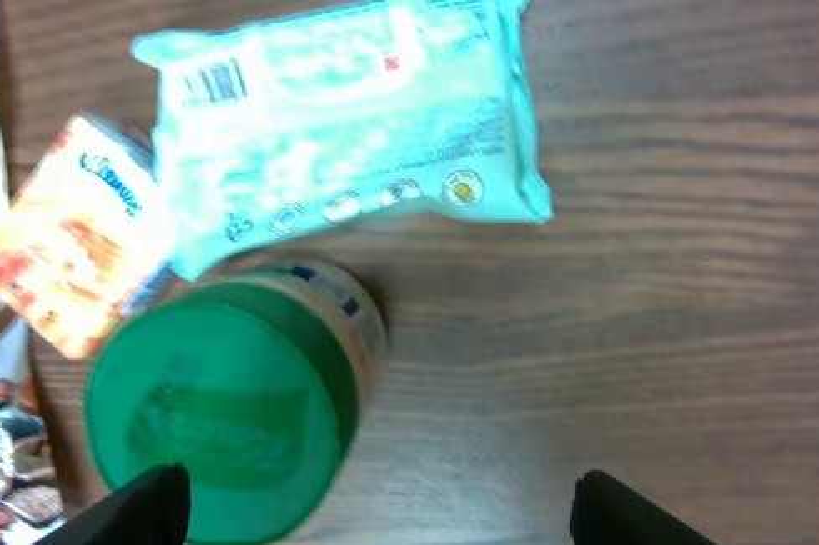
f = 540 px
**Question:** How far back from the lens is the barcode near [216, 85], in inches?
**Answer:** 6.7 inches

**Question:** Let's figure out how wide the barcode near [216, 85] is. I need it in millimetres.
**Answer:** 12 millimetres

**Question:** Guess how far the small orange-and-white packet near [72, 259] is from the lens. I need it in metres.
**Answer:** 0.190 metres

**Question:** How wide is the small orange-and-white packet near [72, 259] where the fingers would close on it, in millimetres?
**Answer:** 57 millimetres

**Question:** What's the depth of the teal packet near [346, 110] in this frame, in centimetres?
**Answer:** 16.7 centimetres

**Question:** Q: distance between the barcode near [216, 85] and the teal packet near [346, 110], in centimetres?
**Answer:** 4.3 centimetres

